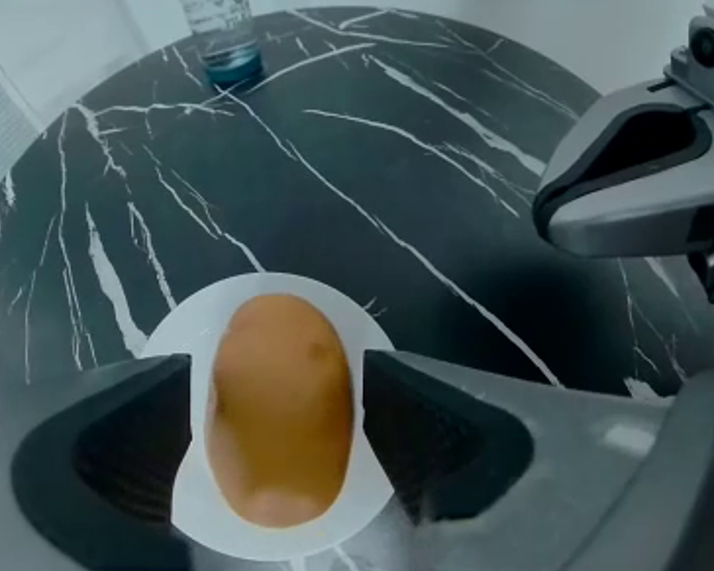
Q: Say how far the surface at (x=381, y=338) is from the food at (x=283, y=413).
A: Roughly 0.081 m.
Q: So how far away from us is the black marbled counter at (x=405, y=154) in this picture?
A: Roughly 0.225 m.
